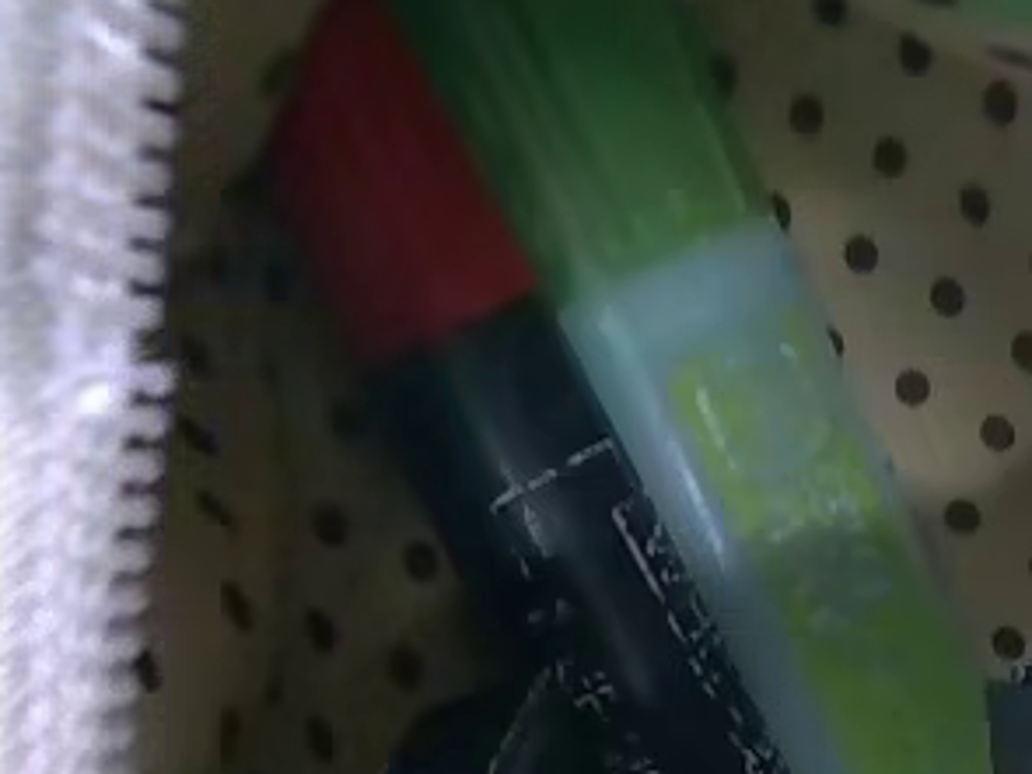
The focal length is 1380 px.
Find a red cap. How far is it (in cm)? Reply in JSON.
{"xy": [390, 180], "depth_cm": 10.4}
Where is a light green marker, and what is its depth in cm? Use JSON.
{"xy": [704, 372], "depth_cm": 10.7}
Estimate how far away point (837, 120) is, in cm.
11.1
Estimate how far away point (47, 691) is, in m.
0.059
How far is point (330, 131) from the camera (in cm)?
10.4
